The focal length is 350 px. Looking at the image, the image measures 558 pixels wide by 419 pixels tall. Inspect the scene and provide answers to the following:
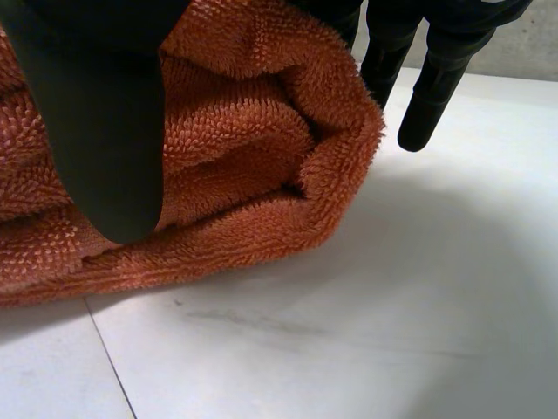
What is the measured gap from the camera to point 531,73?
1.437 feet

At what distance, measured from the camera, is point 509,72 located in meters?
0.456
